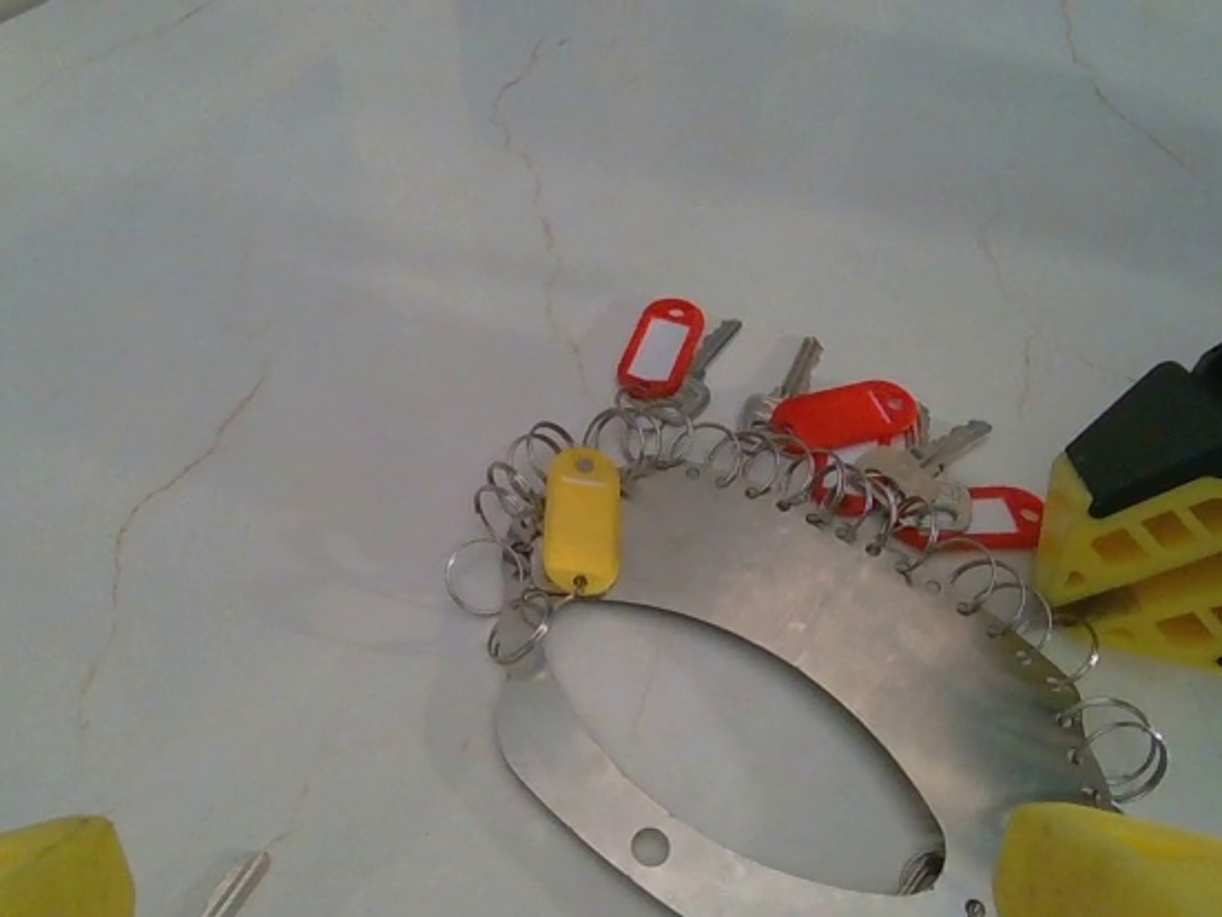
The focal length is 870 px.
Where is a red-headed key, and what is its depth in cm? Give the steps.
Location: (656, 364)
Edges: (634, 336), (692, 363)
Size in pixels = sqrt((692 - 634)^2 + (363 - 336)^2) = 64 px
Real size ≈ 2.3 cm
Distance from the camera = focal length * real size / size in pixels = 870 * 2.3 / 64 = 31.3 cm
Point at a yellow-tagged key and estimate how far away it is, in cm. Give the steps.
Location: (581, 492)
Edges: (545, 521), (620, 521)
Size in pixels = 620 - 545 = 75 px
Real size ≈ 2.2 cm
Distance from the camera = focal length * real size / size in pixels = 870 * 2.2 / 75 = 25.5 cm
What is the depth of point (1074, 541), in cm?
22.3
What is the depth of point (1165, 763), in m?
0.222
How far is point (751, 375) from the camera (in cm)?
29.5
